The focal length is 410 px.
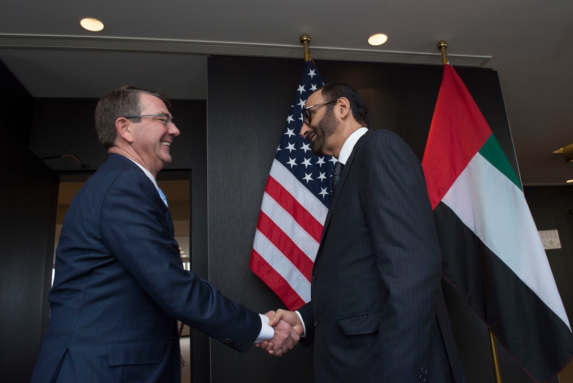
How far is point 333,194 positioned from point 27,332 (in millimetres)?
2778

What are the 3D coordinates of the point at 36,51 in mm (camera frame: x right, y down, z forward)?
(-1799, -1007, 2955)

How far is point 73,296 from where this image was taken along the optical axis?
4.00 ft

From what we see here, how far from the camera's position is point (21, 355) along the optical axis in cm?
296

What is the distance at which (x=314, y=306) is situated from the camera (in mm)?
1467

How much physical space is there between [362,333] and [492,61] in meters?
3.11

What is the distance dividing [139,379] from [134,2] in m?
2.23

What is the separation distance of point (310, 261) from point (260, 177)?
2.40 feet

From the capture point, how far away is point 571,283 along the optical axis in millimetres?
8445

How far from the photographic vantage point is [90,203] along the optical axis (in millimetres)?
1284

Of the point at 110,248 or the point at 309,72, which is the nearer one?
the point at 110,248

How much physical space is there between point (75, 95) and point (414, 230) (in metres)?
3.44

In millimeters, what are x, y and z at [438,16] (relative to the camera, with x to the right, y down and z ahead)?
(1059, -1220, 2852)

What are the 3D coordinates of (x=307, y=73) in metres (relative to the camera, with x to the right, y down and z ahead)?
(0.15, -0.84, 2.90)

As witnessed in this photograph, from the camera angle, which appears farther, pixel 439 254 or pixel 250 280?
pixel 250 280

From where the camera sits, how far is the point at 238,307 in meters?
1.49

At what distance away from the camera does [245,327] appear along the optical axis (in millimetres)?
1461

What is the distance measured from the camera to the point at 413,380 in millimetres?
1060

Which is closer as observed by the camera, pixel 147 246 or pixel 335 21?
pixel 147 246

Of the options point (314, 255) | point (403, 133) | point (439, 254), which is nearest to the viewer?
point (439, 254)

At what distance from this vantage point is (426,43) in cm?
316

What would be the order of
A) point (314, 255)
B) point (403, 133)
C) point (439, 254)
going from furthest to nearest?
point (403, 133) > point (314, 255) > point (439, 254)

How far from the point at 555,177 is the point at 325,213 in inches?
288
